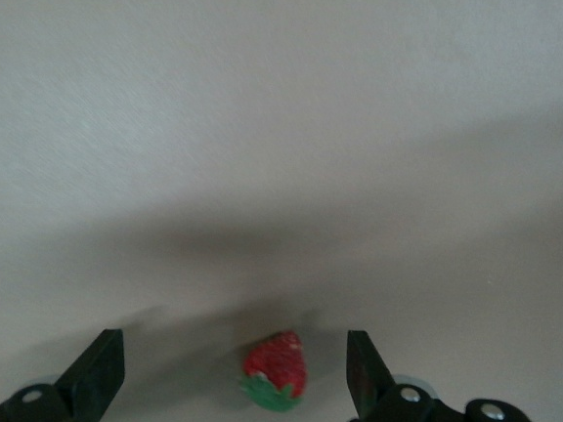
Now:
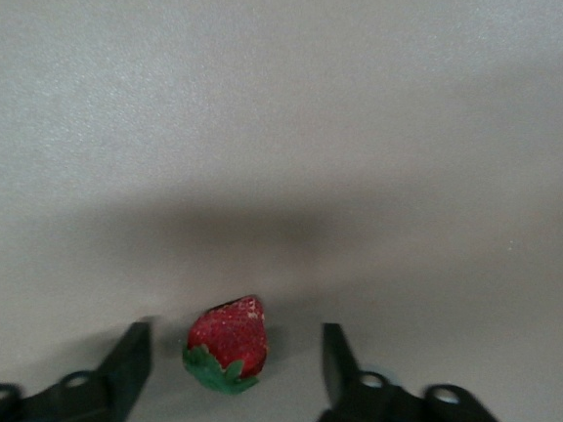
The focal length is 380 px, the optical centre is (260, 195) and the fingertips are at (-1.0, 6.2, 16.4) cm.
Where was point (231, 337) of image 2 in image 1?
[281, 365]
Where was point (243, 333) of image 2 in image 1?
[289, 361]
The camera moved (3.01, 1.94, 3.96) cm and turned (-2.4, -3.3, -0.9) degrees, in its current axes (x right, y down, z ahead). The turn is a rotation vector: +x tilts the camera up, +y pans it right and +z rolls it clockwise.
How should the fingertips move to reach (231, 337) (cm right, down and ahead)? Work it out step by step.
In image 1: (281, 365)
Lens distortion: small
Corrected for the turn = (281, 365) rotated by (2.4, 3.3, 0.9) degrees = (300, 347)
Shift in x = 300 - 231 = 69 px
Pixels from centre = 300 - 260 = 40 px
Depth = (focal length × move right - pixels from centre × move ahead) / shift = (380 × 3.01 - 40 × 3.96) / 69 = (1143.8 - 158.4) / 69 = 985.4 / 69 = 14.3 cm
Right of the camera = (x - centre x) × depth / focal length = (231 - 260) × 14.3 / 380 = -1.1 cm
Down from the camera = (y - centre y) × depth / focal length = (337 - 195) × 14.3 / 380 = 5.3 cm
From the fingertips = (right, down, depth) - fingertips = (-1.1, 5.3, 14.3) - (-1.0, 6.2, 16.4) = (-0.1, -0.9, -2.1) cm
Between the fingers? maybe
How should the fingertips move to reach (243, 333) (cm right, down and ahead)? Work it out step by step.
In image 1: (289, 361)
Lens distortion: small
Corrected for the turn = (289, 361) rotated by (2.4, 3.3, 0.9) degrees = (308, 344)
Shift in x = 308 - 243 = 65 px
Pixels from centre = 308 - 260 = 48 px
Depth = (focal length × move right - pixels from centre × move ahead) / shift = (380 × 3.01 - 48 × 3.96) / 65 = (1143.8 - 190.08) / 65 = 953.72 / 65 = 14.7 cm
Right of the camera = (x - centre x) × depth / focal length = (243 - 260) × 14.7 / 380 = -0.7 cm
Down from the camera = (y - centre y) × depth / focal length = (333 - 195) × 14.7 / 380 = 5.3 cm
From the fingertips = (right, down, depth) - fingertips = (-0.7, 5.3, 14.7) - (-1.0, 6.2, 16.4) = (0.3, -0.9, -1.7) cm
Between the fingers? maybe
